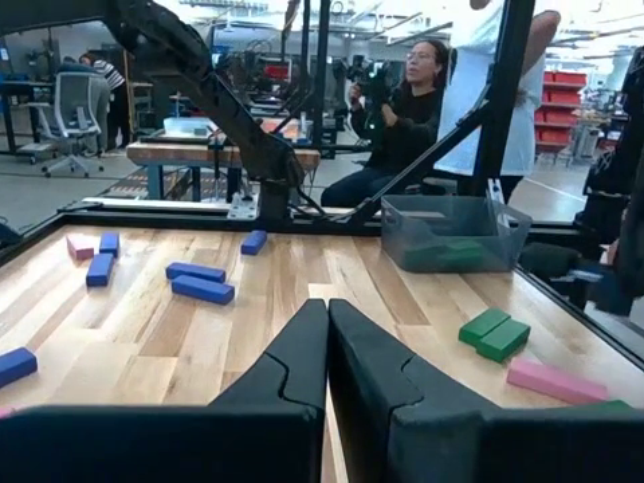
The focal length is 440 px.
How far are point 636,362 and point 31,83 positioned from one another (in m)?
5.125

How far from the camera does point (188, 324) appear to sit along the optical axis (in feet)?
1.497

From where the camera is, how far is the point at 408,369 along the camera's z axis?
0.229 feet

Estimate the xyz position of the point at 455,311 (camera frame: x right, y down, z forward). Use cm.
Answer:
(15.9, 8.5, 53.5)

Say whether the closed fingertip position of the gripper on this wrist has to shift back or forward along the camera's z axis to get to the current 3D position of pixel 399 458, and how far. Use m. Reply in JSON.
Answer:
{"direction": "back", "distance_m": 0.051}

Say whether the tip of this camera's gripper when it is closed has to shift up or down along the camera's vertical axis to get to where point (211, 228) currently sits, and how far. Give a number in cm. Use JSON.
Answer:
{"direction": "up", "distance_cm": 4.2}

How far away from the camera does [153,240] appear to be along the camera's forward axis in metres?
0.681

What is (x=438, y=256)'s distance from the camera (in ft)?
2.095

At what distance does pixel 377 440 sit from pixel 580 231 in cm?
91.0

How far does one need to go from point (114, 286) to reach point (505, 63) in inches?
26.16

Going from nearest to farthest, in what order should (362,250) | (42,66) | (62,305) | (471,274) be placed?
(62,305)
(471,274)
(362,250)
(42,66)

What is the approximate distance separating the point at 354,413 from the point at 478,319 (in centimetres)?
44.7

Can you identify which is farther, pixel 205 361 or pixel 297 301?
pixel 297 301

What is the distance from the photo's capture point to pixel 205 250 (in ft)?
2.169

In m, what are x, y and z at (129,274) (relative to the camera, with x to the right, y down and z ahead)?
(-0.256, 0.044, 0.560)

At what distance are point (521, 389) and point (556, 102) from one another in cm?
496.8

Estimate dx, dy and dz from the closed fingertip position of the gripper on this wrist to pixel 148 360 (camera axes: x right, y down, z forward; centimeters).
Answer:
(-16.3, 9.0, 28.1)

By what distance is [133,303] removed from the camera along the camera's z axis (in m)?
0.486

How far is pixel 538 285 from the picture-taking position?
63.0cm

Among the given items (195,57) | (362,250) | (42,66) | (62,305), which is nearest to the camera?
(62,305)

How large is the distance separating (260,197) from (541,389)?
1.700 feet

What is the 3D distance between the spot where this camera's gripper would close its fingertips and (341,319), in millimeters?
19

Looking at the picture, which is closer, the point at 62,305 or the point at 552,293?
the point at 62,305

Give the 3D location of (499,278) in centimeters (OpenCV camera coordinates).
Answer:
(25.3, 5.3, 64.1)

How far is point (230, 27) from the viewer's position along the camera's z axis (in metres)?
4.227

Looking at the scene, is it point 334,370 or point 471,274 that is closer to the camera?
point 334,370

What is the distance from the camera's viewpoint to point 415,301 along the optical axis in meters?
0.554
